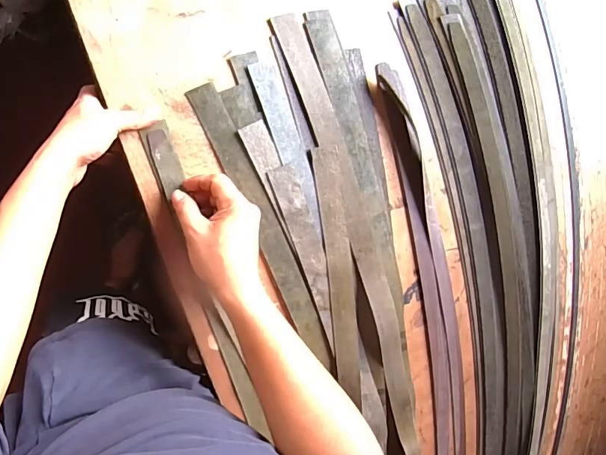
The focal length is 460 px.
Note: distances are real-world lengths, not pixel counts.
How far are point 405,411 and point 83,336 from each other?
46.2 centimetres

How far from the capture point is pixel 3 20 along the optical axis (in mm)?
835

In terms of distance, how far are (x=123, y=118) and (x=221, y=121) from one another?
103 millimetres

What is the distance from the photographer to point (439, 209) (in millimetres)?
597

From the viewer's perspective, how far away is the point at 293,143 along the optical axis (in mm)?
501

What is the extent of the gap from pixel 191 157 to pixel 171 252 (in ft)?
0.351

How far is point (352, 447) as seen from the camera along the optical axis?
1.235 feet

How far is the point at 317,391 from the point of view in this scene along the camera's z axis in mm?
398

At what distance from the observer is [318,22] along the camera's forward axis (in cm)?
48.2

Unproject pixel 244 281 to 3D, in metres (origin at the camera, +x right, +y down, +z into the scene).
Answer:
(-0.055, 0.050, 0.427)

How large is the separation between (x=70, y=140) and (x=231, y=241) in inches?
7.04

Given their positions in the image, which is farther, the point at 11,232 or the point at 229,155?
the point at 229,155

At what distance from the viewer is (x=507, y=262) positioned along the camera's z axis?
631 millimetres

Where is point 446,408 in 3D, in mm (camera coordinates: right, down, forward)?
(250, 282, 697)

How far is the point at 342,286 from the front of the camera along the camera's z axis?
55.2 centimetres

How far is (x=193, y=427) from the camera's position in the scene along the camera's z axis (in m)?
0.339

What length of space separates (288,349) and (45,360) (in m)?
0.294

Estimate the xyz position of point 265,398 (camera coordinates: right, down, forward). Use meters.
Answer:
(-0.031, 0.158, 0.410)

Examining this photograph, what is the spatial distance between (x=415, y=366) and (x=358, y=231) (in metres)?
0.240
